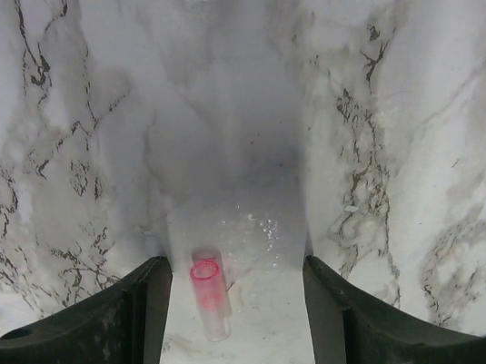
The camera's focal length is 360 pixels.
For alignment with the pale pink cap @ (211, 295), the direction of travel is left.
